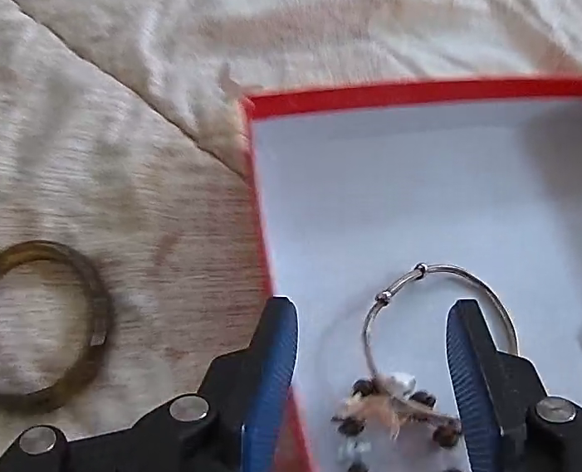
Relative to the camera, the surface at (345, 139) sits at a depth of 24.7 centimetres.
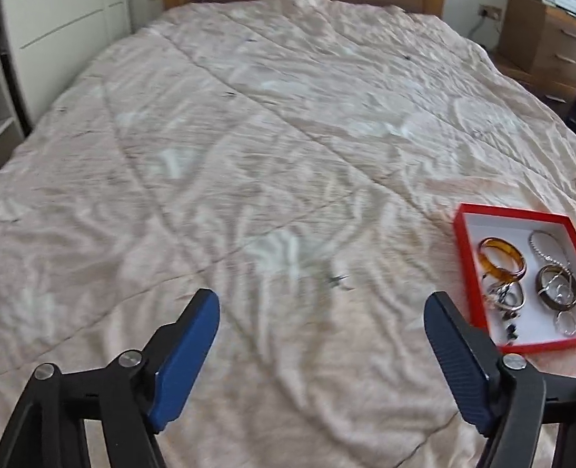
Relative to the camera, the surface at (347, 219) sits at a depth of 41.4 centimetres.
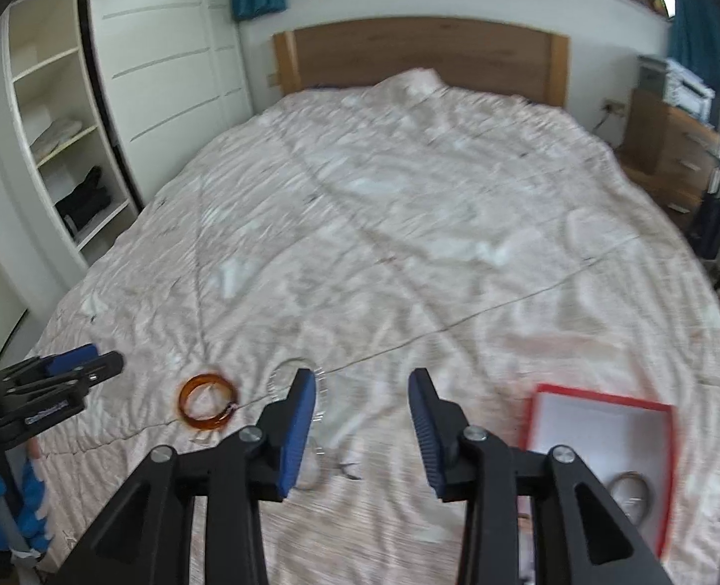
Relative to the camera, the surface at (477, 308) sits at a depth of 36.2 centimetres.
